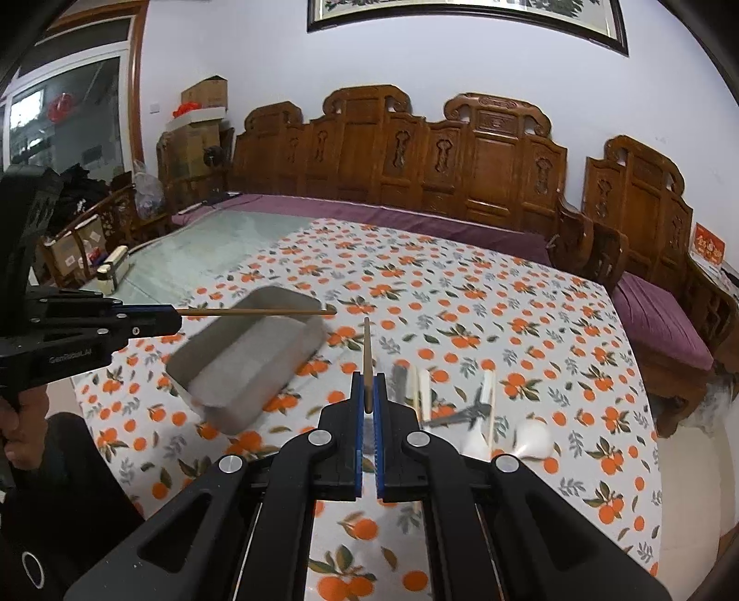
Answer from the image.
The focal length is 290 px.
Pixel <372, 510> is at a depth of 21.0 cm.
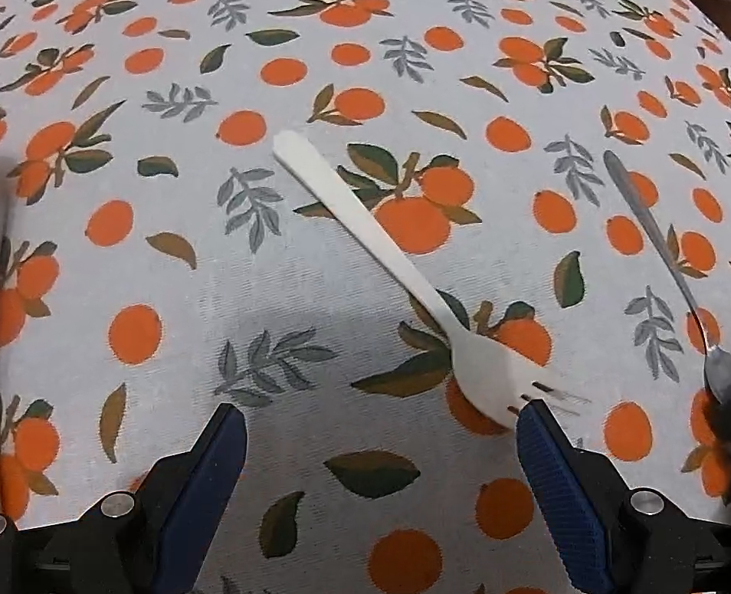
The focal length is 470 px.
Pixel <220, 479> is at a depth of 10.0 cm.
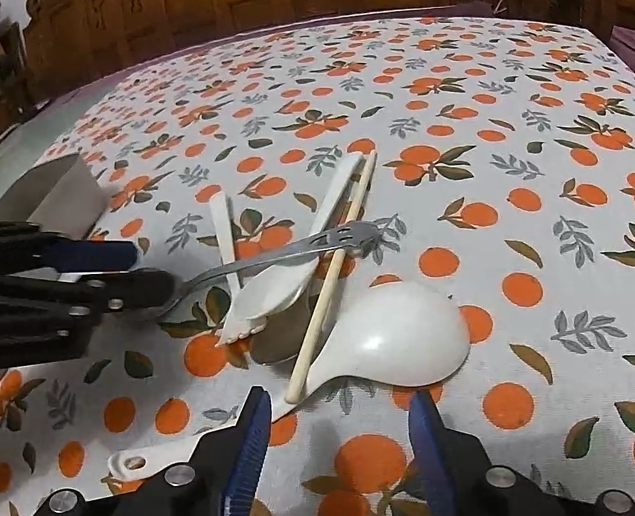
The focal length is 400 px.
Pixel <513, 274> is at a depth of 18.4 cm.
